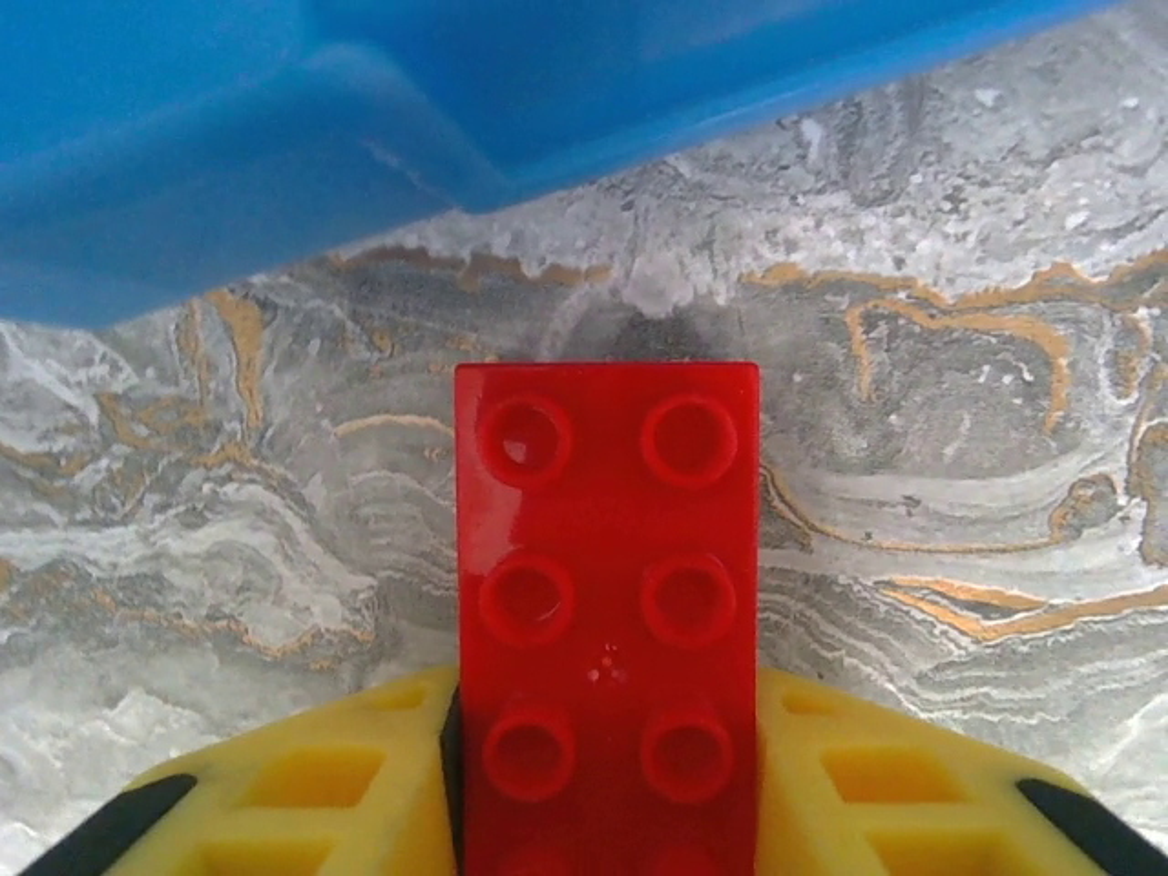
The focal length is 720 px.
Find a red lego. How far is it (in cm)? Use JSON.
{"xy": [610, 475], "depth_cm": 7.3}
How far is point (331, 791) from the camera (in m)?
0.071
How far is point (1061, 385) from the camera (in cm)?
9.0
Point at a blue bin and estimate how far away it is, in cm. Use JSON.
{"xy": [196, 145], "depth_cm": 4.3}
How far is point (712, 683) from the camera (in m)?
0.074
